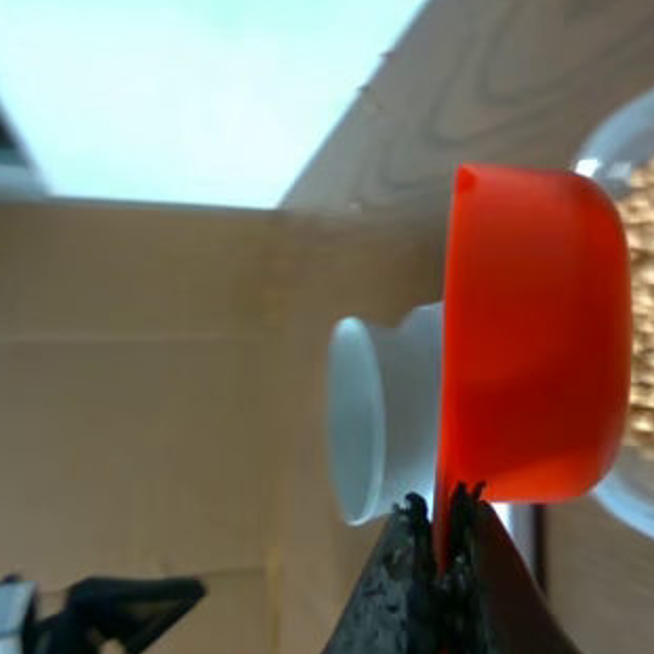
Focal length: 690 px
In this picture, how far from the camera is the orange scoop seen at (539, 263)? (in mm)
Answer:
105 millimetres
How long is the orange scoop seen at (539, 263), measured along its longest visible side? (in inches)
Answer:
2.1 inches
